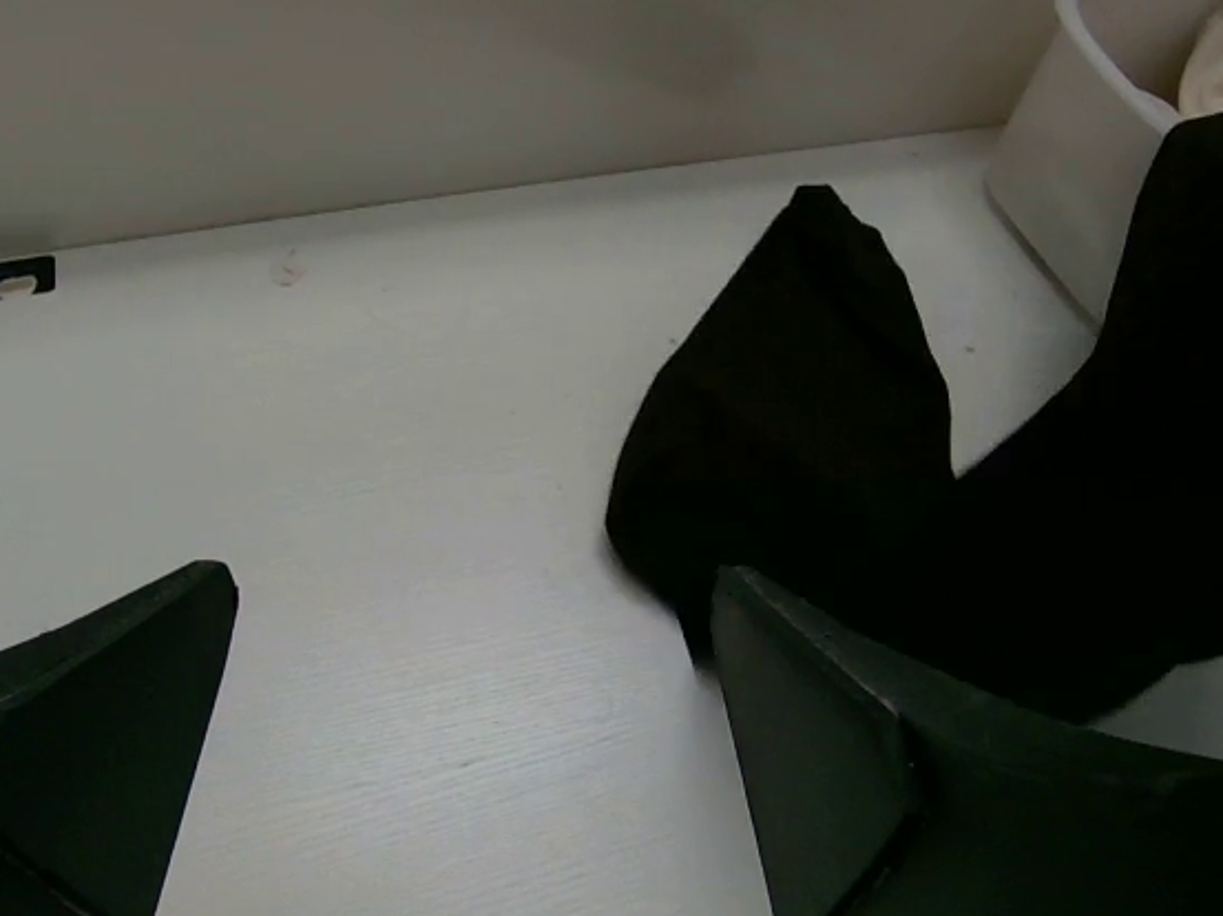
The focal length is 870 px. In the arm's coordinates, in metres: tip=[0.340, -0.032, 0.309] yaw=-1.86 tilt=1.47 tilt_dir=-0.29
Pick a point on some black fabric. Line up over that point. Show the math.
Black fabric: at (768, 388)
Where the gripper would land: (441, 879)
Offset right in the picture ≈ 0.190 m
Offset up in the picture ≈ 0.281 m
Picture right, in the arm's axes = (cos(yaw), sin(yaw)) = (cos(-1.86), sin(-1.86)) = (-0.285, -0.958)
Picture up, in the arm's axes = (-sin(yaw), cos(yaw)) = (0.958, -0.285)
Move = offset right × picture right + offset up × picture up = 0.190 × (-0.285, -0.958) + 0.281 × (0.958, -0.285) = (0.215, -0.262) m
Target = tip + move = (0.340, -0.032) + (0.215, -0.262) = (0.555, -0.294) m
Distance to move = √(0.215² + (-0.262)²) = 0.339 m
Lined up already (within 0.02 m)? 0.339 ≥ 0.02, so no
